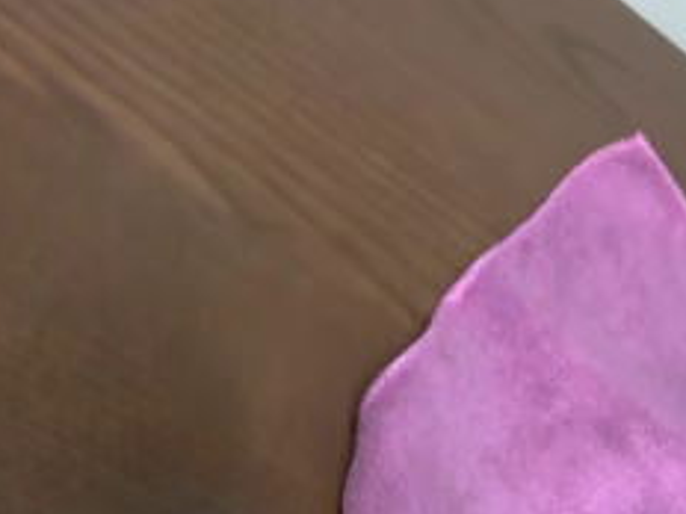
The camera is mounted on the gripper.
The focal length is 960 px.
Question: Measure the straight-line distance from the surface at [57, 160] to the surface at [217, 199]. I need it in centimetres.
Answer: Approximately 4.6 centimetres

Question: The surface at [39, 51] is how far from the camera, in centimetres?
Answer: Approximately 31.7 centimetres

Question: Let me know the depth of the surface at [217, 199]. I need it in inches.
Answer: Approximately 12.4 inches

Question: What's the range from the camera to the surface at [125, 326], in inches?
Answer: Approximately 10.6 inches

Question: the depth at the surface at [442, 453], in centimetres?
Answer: Approximately 29.2 centimetres

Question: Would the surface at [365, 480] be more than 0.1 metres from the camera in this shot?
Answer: Yes

